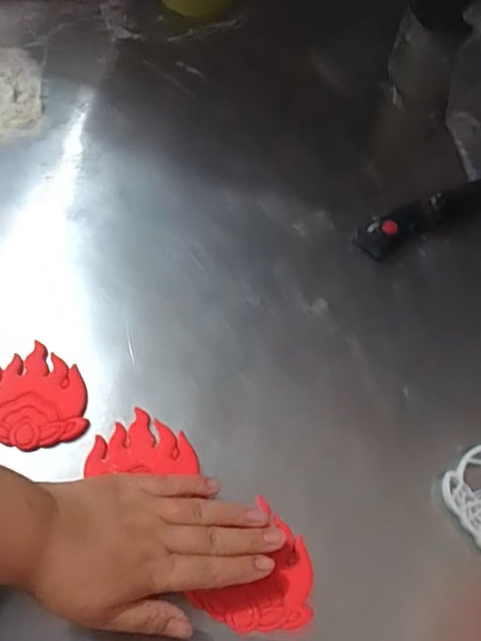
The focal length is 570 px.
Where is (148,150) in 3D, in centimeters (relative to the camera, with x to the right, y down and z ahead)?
(-8.8, -15.9, 53.8)

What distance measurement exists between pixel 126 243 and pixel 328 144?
221 mm

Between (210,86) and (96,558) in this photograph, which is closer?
(96,558)

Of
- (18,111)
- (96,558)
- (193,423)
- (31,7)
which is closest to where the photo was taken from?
(96,558)

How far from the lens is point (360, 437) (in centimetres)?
44.5

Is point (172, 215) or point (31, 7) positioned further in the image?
point (31, 7)

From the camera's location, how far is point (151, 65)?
591 millimetres

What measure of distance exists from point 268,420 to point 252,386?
3.0 cm

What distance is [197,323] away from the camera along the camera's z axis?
18.37 inches

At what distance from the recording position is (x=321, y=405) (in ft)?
1.47

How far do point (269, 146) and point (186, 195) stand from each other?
0.10 meters

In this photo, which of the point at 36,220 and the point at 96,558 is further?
the point at 36,220

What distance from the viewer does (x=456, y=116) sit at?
1.843 ft

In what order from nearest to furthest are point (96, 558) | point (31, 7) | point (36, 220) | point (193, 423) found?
point (96, 558)
point (193, 423)
point (36, 220)
point (31, 7)

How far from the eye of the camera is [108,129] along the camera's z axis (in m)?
0.54

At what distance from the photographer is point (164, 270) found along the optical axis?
483 mm

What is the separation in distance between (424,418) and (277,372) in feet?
0.39

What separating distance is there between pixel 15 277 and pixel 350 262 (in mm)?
285

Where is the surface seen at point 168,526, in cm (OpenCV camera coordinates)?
(-4.6, 12.9, 35.3)

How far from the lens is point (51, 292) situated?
0.47 meters

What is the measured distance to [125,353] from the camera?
0.45 meters

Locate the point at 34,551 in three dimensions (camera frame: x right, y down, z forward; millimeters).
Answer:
(-112, 126, 300)

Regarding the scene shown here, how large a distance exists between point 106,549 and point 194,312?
205 millimetres
